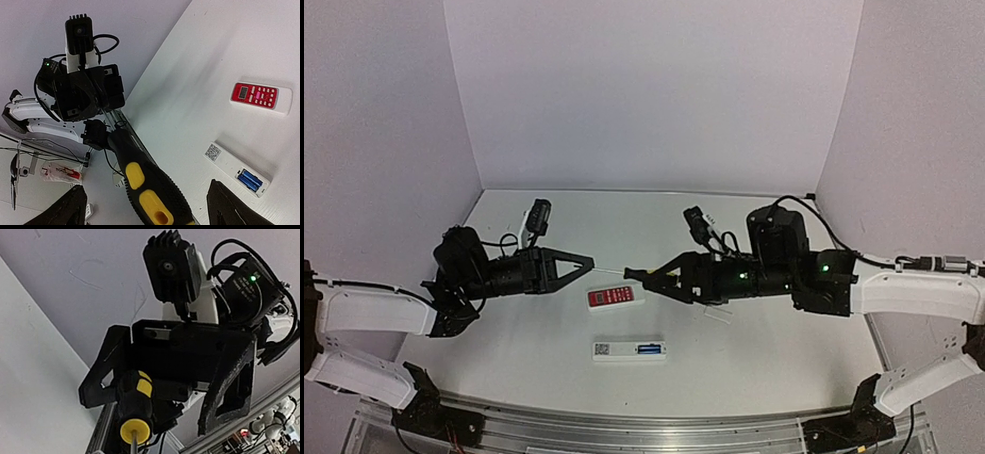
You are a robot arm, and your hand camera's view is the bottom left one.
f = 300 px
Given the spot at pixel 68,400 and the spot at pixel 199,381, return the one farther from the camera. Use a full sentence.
Of the two, the spot at pixel 68,400 and the spot at pixel 199,381, the farther is the spot at pixel 68,400.
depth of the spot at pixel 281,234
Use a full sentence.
From the lens, the spot at pixel 281,234 is about 68.6 centimetres away.
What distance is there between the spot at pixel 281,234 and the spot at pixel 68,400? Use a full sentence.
The distance separating the spot at pixel 281,234 and the spot at pixel 68,400 is roughly 63.6 centimetres.
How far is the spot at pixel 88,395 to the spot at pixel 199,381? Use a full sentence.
The direct distance between the spot at pixel 88,395 and the spot at pixel 199,381 works out to 9.9 centimetres.
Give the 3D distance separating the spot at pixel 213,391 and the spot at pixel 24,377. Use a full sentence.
In the real scene, the spot at pixel 213,391 and the spot at pixel 24,377 are separated by 41.2 centimetres, point to point.
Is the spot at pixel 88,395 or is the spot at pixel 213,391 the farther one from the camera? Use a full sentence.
Between the spot at pixel 88,395 and the spot at pixel 213,391, the greater distance from the camera belongs to the spot at pixel 88,395.
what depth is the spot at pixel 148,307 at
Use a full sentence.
The spot at pixel 148,307 lies at roughly 75.8 centimetres from the camera.
